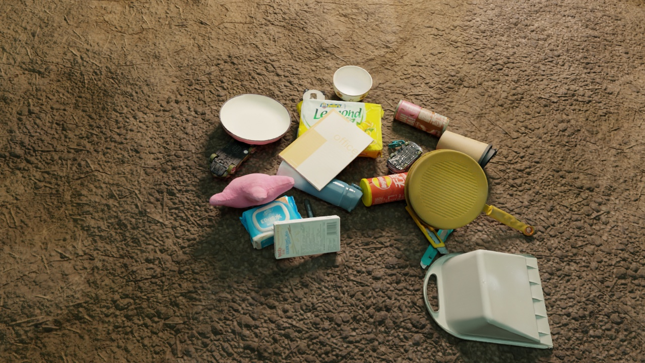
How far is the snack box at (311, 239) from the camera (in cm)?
107.8
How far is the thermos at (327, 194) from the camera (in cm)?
116.7
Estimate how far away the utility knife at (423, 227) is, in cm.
114.6
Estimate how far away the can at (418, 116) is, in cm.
129.4
